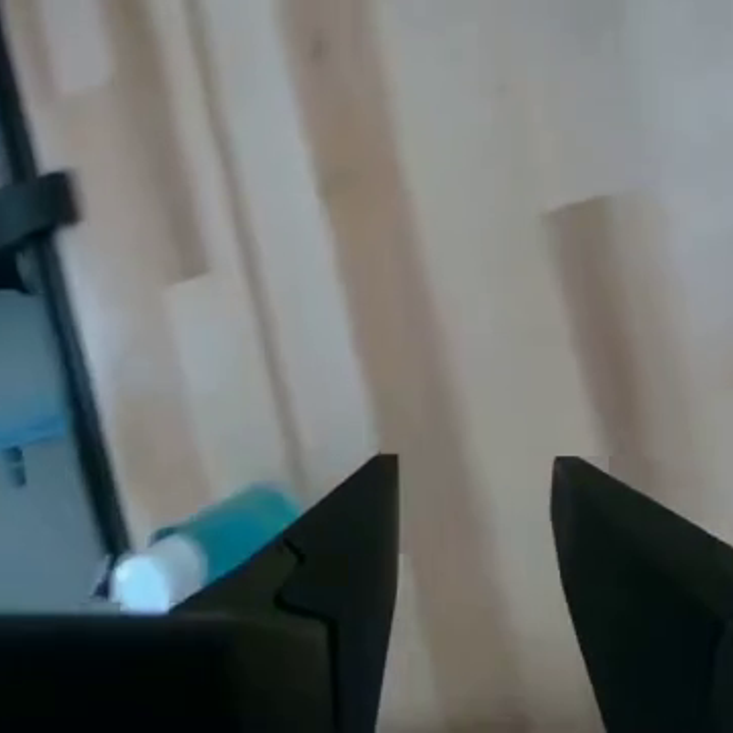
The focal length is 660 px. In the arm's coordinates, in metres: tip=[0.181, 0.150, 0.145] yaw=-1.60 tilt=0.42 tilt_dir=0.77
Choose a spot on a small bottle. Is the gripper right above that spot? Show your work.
Small bottle: at (198, 550)
Where the gripper would land: (562, 388)
Gap right in the image: about -0.118 m
Gap up in the image: about -0.054 m
Image right, in the arm's axes = (cos(yaw), sin(yaw)) = (cos(-1.60), sin(-1.60)) = (-0.029, -1.000)
Image up, in the arm's axes = (-sin(yaw), cos(yaw)) = (1.000, -0.029)
Move = gap right * image right + gap up * image up = -0.118 * (-0.029, -1.000) + (-0.054) * (1.000, -0.029) = (-0.051, 0.120) m
Target = tip + move = (0.181, 0.150) + (-0.051, 0.120) = (0.130, 0.270) m
Distance to move = sqrt((-0.051)^2 + 0.120^2) = 0.130 m
Lined up (within 0.02 m)? 0.130 >= 0.02, so no
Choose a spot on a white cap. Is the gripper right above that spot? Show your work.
White cap: at (157, 579)
Where the gripper would land: (562, 388)
Gap right in the image: about -0.124 m
Gap up in the image: about -0.060 m
Image right, in the arm's axes = (cos(yaw), sin(yaw)) = (cos(-1.60), sin(-1.60)) = (-0.029, -1.000)
Image up, in the arm's axes = (-sin(yaw), cos(yaw)) = (1.000, -0.029)
Move = gap right * image right + gap up * image up = -0.124 * (-0.029, -1.000) + (-0.060) * (1.000, -0.029) = (-0.056, 0.126) m
Target = tip + move = (0.181, 0.150) + (-0.056, 0.126) = (0.125, 0.276) m
Distance to move = sqrt((-0.056)^2 + 0.126^2) = 0.138 m
Lined up (within 0.02 m)? 0.138 >= 0.02, so no
